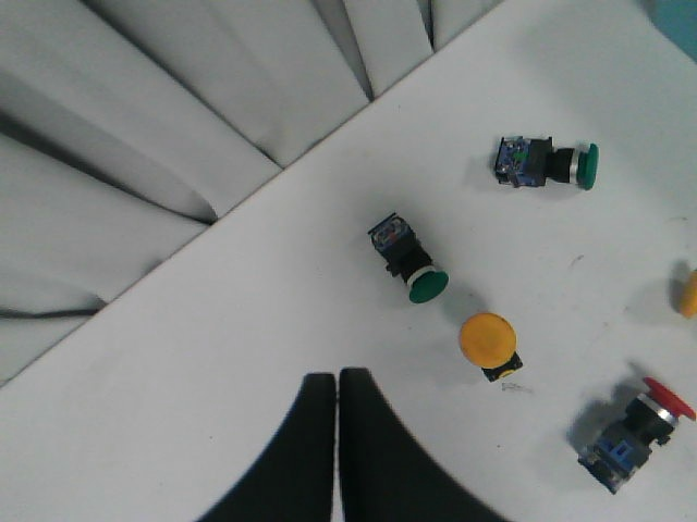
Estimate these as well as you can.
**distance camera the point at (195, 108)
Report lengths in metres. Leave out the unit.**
0.418

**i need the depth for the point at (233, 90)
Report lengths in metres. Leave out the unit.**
0.443

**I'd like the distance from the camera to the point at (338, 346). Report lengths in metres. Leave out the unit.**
0.497

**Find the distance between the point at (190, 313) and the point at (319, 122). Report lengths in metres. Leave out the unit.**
0.241

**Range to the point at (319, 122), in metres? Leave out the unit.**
0.538

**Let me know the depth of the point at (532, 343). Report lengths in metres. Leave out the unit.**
0.439

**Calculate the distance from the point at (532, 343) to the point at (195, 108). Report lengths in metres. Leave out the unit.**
0.329

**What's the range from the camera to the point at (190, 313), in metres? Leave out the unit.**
0.561

